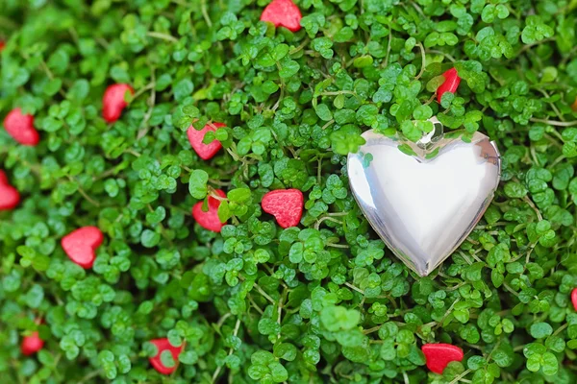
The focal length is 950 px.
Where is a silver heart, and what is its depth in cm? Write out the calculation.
Position in the image: (424, 193)
Opposite edges: (357, 201), (497, 183)
Size in pixels = √((497 − 357)² + (201 − 183)²) = 141 px
Physical size ≈ 3.7 cm
Distance = focal length × physical size / size in pixels = 950 × 3.7 / 141 = 24.9 cm
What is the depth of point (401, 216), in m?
0.244
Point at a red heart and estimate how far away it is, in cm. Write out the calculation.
Position in the image: (83, 245)
Opposite edges: (73, 261), (94, 227)
Size in pixels = √((94 − 73)² + (261 − 227)²) = 40 px
Physical size ≈ 1.2 cm
Distance = focal length × physical size / size in pixels = 950 × 1.2 / 40 = 28.5 cm
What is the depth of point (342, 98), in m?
0.257
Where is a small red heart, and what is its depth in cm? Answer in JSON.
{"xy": [440, 355], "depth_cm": 24.9}
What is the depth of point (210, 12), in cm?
28.3
